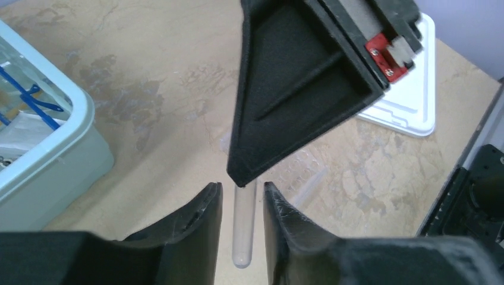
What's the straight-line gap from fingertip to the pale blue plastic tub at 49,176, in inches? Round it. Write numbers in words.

Eight inches.

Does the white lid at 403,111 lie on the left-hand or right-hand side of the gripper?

Right.

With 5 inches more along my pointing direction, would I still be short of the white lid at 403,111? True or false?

True.

